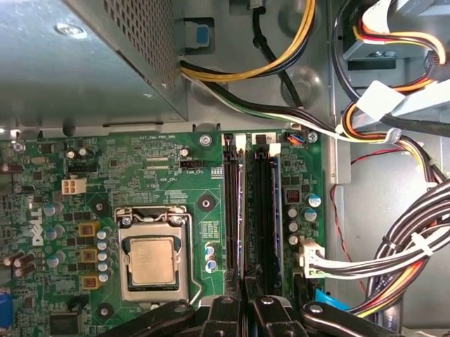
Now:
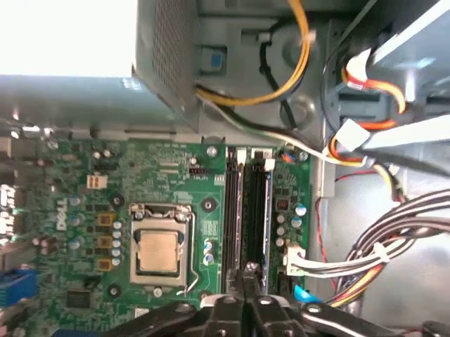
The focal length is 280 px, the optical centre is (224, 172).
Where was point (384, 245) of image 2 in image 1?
[424, 235]
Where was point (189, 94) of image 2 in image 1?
[173, 73]
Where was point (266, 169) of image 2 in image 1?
[271, 155]
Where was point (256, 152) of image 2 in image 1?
[257, 137]
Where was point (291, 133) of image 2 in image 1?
[296, 111]
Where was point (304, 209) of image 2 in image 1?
[318, 199]
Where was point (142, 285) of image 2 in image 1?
[136, 302]
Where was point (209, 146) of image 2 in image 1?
[202, 134]
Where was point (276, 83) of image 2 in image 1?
[274, 55]
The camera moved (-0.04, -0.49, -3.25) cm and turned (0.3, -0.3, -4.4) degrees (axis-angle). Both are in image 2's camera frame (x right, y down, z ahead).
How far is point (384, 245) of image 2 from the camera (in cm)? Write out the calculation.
Same point in image 1: (424, 235)
Lens distortion: small
Without the rotation = (424, 235) rotated by (-0.3, 0.3, 4.4) degrees = (421, 252)
Disparity in x = 421 − 384 = 37 px
Pixels from centre = 421 − 224 = 197 px
Depth = (focal length × move right − pixels from centre × move ahead) / disparity = (280 × (-0.04) − 197 × (-3.25)) / 37 = (-11.2 − (-640.25)) / 37 = 629.05 / 37 = 17.0 cm
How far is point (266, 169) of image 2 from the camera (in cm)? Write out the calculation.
Same point in image 1: (271, 155)
Lens distortion: small
Without the rotation = (271, 155) rotated by (-0.3, 0.3, 4.4) degrees = (274, 160)
Disparity in y = 160 − 169 = -9 px, too small to triangulate
Estimated depth ≈ 20.6 cm
